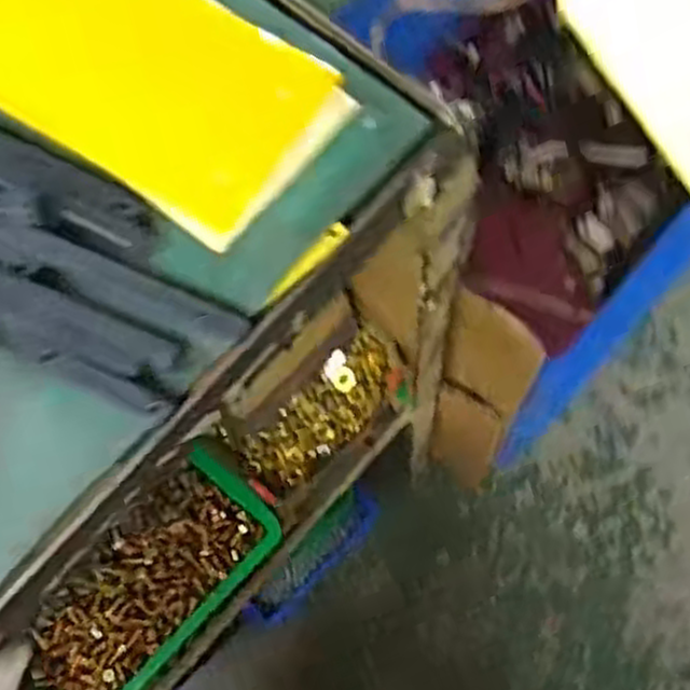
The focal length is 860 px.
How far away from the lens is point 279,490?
0.74m

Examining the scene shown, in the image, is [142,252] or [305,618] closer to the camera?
[142,252]

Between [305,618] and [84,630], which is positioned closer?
[84,630]

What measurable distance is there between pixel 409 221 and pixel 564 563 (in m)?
0.74

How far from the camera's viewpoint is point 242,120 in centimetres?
45.2

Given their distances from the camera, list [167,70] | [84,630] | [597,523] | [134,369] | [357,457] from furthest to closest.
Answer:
[597,523] → [357,457] → [84,630] → [167,70] → [134,369]

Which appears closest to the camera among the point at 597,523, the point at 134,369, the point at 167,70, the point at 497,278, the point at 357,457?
the point at 134,369

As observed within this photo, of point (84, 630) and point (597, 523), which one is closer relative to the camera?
point (84, 630)

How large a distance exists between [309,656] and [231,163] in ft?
2.46

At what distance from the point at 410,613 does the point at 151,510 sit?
18.29 inches

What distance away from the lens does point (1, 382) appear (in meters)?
0.41

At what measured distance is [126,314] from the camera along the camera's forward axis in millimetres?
404

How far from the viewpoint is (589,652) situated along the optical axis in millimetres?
1043

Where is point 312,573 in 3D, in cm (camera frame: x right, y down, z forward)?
(-4.1, 28.4, 104.2)

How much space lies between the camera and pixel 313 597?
40.81 inches

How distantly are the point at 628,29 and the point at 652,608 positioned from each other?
907 millimetres

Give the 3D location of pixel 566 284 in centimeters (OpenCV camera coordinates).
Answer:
(25.8, -6.8, 100.7)

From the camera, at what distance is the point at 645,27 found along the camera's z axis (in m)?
0.35

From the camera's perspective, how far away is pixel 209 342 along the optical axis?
40.1cm

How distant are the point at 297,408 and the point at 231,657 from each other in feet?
1.41

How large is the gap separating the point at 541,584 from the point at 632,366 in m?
0.33

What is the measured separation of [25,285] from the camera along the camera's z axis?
1.347 ft

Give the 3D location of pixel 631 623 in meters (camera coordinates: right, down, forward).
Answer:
(0.375, 0.365, 1.073)
